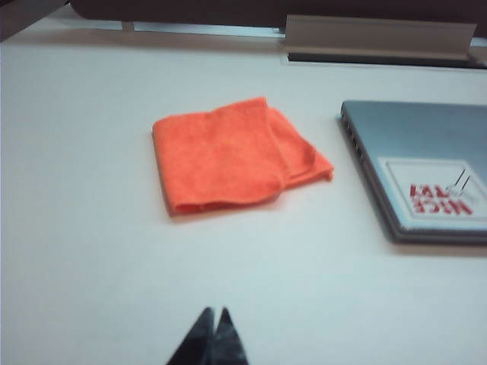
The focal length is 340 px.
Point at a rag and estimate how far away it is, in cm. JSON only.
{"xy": [228, 153], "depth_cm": 35.8}
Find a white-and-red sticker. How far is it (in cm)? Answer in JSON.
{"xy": [434, 189], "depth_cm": 31.3}
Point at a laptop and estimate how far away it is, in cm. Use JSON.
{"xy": [426, 138], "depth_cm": 38.4}
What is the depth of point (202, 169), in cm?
33.6
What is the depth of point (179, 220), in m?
0.297
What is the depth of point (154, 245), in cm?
27.4
